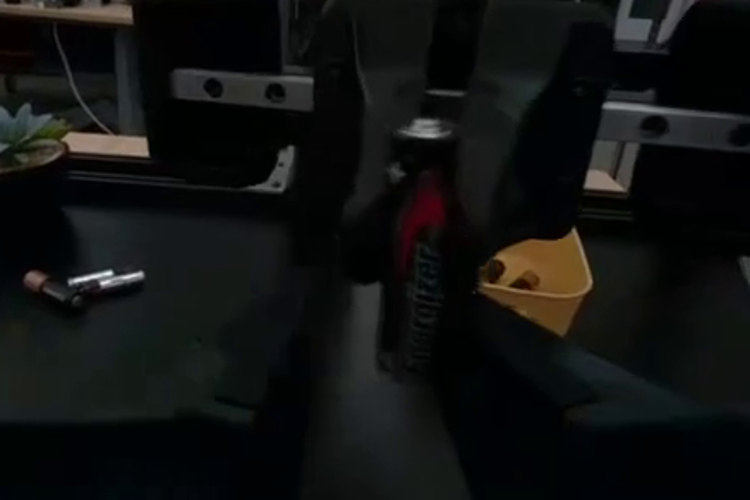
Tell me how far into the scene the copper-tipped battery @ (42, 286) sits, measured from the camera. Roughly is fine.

Roughly 382 mm.

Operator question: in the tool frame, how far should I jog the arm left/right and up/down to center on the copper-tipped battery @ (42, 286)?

Shift 199 mm left and 133 mm down.

